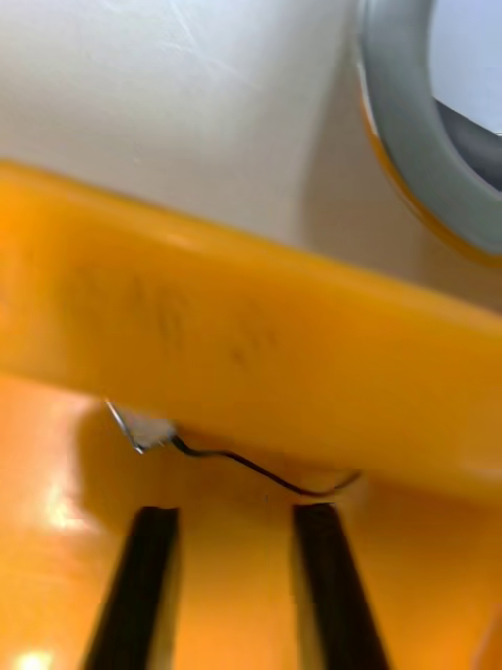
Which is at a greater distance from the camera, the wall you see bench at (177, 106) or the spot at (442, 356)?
The wall you see bench at (177, 106) is deeper.

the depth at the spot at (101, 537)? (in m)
Approximately 0.11 m.

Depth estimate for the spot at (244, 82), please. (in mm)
93 mm from the camera.

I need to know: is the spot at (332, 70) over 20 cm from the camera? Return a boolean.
False

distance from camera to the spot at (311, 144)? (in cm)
It's roughly 10 cm from the lens.

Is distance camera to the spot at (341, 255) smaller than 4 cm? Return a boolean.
False

